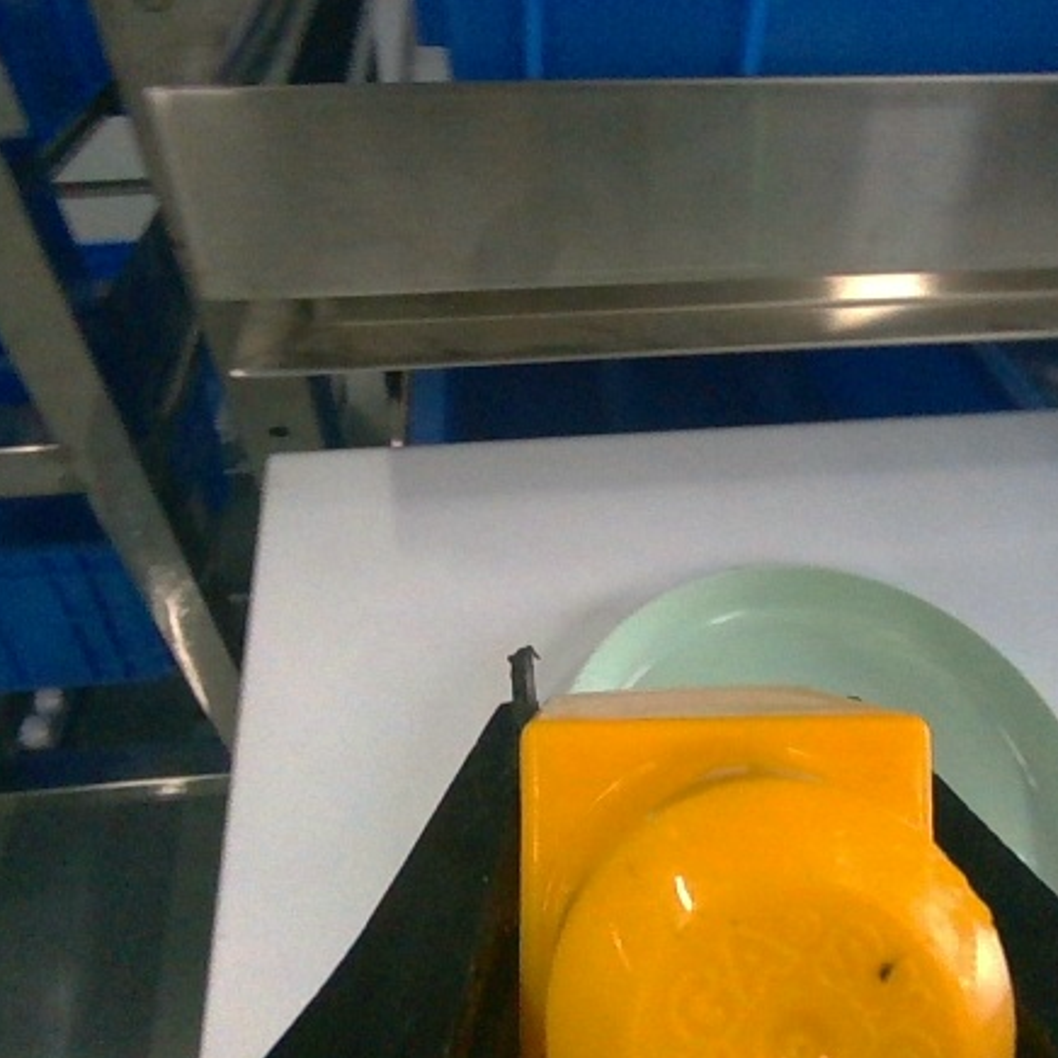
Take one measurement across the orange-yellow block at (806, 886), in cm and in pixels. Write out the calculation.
Actual span: about 3.0 cm
Edge pixels: (522, 886), (967, 886)
Span in the image = 967 - 522 = 445 px
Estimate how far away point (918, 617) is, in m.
0.367
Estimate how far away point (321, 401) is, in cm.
56.2
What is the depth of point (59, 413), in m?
0.502
